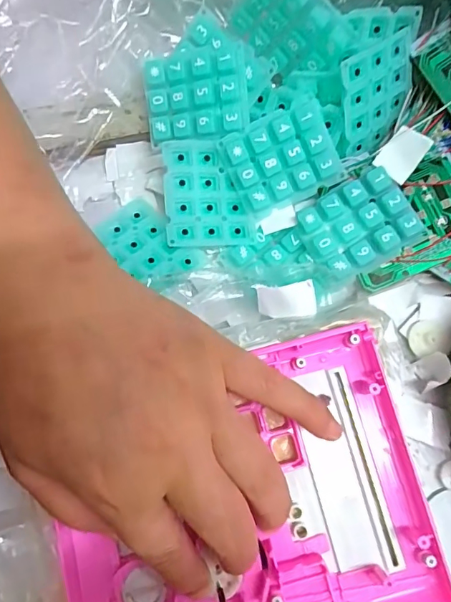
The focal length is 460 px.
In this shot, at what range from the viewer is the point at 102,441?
0.511ft

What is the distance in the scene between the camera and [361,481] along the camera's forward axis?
222 mm

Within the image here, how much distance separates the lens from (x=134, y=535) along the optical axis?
16.7cm

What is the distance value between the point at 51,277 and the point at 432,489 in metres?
0.22

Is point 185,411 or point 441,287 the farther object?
point 441,287

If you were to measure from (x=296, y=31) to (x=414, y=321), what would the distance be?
168 mm

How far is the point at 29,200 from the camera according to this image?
171 mm

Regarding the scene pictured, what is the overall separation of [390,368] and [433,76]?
16.1cm

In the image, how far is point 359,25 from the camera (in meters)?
0.24

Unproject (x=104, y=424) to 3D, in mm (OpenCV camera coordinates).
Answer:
(-41, 42, 156)

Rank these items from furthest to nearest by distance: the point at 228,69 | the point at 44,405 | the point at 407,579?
the point at 228,69 > the point at 407,579 > the point at 44,405

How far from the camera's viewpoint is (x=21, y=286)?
0.16 metres

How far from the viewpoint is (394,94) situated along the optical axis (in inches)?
10.24

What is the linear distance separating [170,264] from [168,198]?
38mm

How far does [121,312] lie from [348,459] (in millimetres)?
133

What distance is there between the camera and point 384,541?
213 millimetres

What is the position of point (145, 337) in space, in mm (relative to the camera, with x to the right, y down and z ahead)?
(-30, 14, 172)

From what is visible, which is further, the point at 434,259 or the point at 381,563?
the point at 434,259

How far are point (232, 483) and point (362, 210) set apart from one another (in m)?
0.15

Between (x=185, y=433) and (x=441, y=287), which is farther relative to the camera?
(x=441, y=287)

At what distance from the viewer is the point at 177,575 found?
0.19 m

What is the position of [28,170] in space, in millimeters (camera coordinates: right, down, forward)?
(-76, -50, 176)

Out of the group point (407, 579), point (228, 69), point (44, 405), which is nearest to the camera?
point (44, 405)
